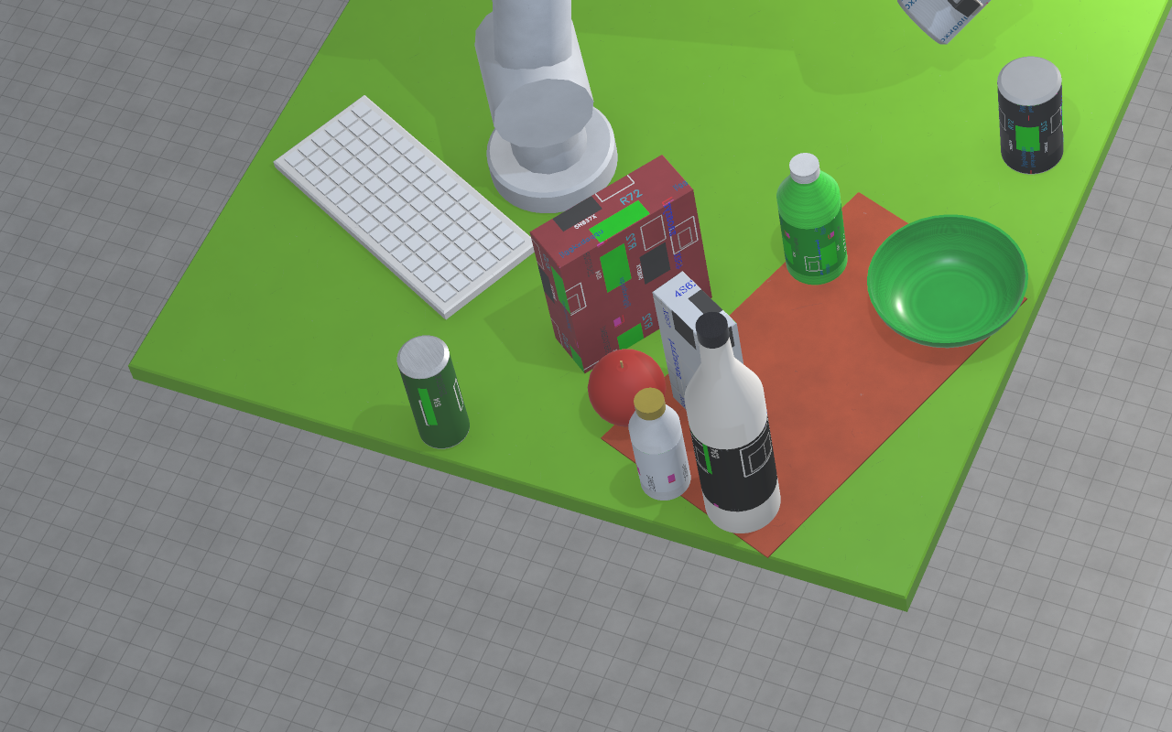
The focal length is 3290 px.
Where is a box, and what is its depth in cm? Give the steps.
Location: (618, 260)
Opposite edges: (548, 307), (697, 220)
Size in the image = sqrt((697 - 548)**2 + (307 - 220)**2) = 173 px
True size ~ 17.7 cm
Depth = focal length * true size / size in the image = 3290 * 17.7 / 173 = 336.6 cm
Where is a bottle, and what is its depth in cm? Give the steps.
Location: (658, 446)
Opposite edges: (633, 449), (682, 438)
Size in the image = sqrt((682 - 633)**2 + (449 - 438)**2) = 50 px
True size ~ 4.9 cm
Depth = focal length * true size / size in the image = 3290 * 4.9 / 50 = 322.4 cm
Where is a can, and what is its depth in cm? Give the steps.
Location: (433, 392)
Opposite edges: (408, 399), (458, 384)
Size in the image = sqrt((458 - 408)**2 + (399 - 384)**2) = 52 px
True size ~ 5.2 cm
Depth = focal length * true size / size in the image = 3290 * 5.2 / 52 = 329.0 cm
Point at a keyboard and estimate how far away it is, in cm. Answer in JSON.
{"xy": [406, 206], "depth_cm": 354.7}
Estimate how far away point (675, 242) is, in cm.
333.7
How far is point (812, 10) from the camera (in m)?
3.65
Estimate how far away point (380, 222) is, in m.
3.54
